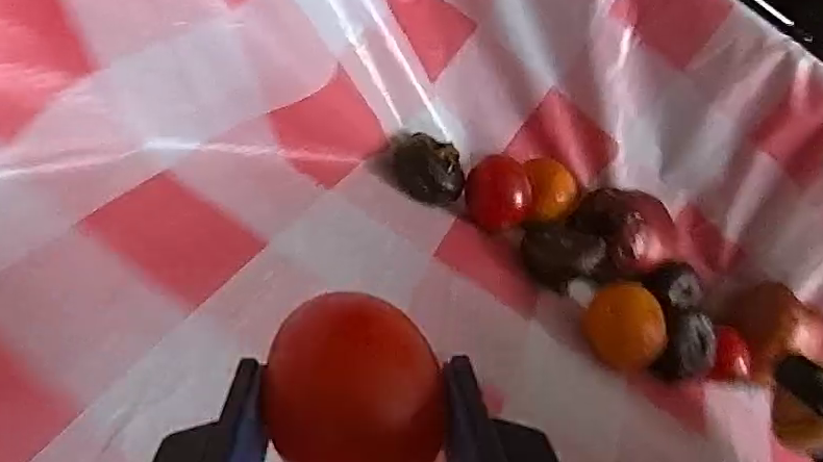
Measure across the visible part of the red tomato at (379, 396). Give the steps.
True size ≈ 2.9 cm
Endpoints: (264, 400), (443, 394)
Size in the image = √((443 − 264)² + (400 − 394)²) = 179 px
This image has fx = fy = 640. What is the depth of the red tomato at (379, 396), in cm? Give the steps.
Distance from the camera = focal length × true size / size in the image = 640 × 2.9 / 179 = 10.4 cm
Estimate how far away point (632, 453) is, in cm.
25.6
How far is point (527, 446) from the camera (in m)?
0.085
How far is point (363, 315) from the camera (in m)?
0.106
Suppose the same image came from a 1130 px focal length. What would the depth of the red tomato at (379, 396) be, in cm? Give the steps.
Distance from the camera = focal length × true size / size in the image = 1130 × 2.9 / 179 = 18.3 cm
